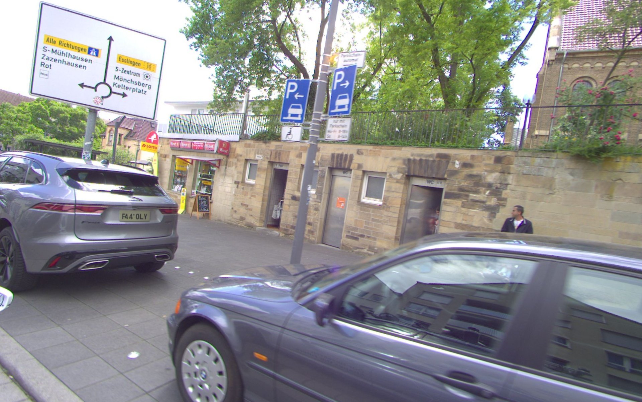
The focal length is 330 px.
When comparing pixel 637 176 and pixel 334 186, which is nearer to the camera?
pixel 637 176

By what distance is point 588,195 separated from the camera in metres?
6.37

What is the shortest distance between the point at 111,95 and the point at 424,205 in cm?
822

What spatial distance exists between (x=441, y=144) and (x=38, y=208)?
7956mm

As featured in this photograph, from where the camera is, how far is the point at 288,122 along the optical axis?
4.85m

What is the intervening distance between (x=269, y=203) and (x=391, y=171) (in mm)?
5052

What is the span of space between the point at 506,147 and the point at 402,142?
8.35 feet

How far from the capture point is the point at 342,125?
435 centimetres

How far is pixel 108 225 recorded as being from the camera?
12.8 ft

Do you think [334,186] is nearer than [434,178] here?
No

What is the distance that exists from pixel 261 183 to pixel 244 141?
1.91 m

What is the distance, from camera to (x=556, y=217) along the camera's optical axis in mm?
6656

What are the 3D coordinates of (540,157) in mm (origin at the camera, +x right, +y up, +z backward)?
(4564, 1047, -6908)

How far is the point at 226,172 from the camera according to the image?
530 inches

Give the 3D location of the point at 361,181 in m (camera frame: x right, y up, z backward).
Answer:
(1.13, 0.81, -9.57)

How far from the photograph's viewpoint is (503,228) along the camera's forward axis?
22.5ft

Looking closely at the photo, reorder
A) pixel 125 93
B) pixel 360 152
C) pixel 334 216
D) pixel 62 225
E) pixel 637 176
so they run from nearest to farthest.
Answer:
pixel 62 225 → pixel 637 176 → pixel 125 93 → pixel 360 152 → pixel 334 216

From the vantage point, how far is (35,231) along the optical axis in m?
3.62

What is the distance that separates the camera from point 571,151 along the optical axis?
21.6 feet

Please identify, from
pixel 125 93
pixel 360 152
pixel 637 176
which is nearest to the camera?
pixel 637 176

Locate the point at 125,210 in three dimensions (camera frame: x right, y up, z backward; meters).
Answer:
(-2.46, -0.01, -4.11)

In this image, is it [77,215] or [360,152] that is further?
[360,152]

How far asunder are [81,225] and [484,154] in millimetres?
7594
